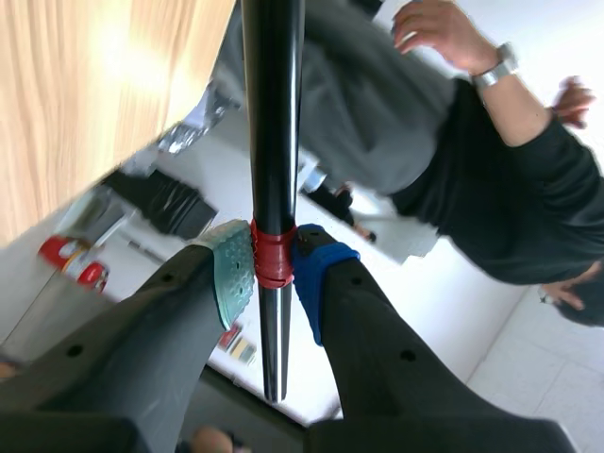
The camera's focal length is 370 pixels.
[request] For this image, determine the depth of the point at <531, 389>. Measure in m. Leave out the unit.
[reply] 1.885
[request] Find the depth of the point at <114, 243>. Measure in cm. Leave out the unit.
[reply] 212.9
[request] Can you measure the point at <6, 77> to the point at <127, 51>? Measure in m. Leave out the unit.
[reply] 0.091
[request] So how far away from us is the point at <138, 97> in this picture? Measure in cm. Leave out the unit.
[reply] 30.9
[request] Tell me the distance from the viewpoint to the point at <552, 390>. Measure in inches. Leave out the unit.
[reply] 70.0
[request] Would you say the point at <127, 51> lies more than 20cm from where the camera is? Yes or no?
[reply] yes
